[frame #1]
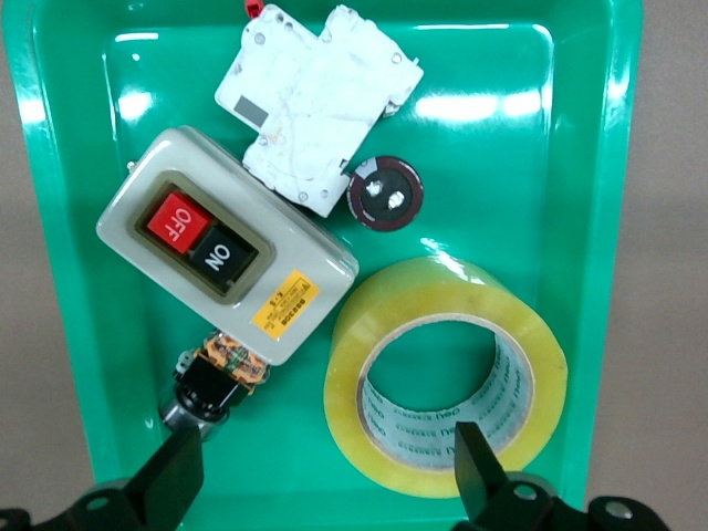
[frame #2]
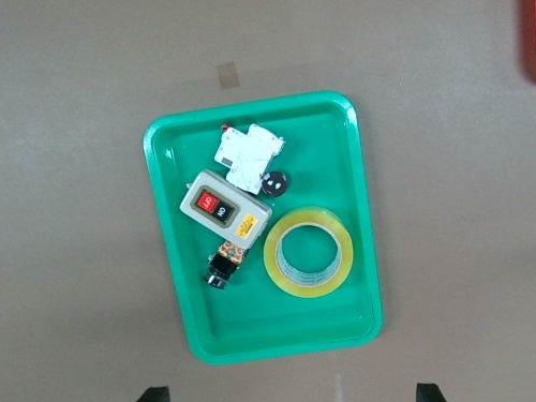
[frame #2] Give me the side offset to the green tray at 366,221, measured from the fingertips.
My estimate is 0.066 meters right.

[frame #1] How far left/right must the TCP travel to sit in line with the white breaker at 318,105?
0.006 meters left or so.

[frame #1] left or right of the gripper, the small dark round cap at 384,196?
Right, no doubt.

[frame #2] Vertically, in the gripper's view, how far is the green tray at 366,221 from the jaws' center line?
Jog 0.049 meters up.

